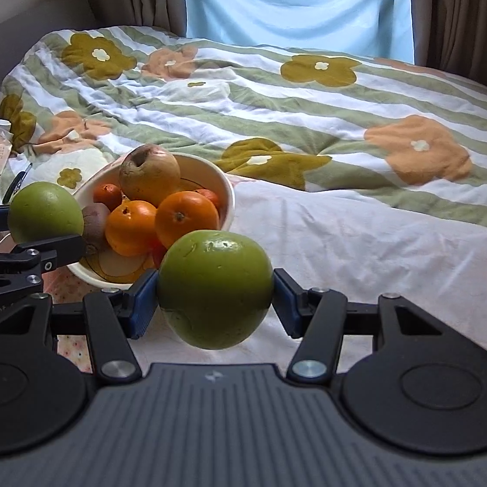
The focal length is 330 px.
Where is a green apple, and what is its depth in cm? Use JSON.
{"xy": [214, 279], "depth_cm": 11.7}
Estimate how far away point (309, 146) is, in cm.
75.9
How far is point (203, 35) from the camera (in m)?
1.597
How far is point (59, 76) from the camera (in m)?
1.094
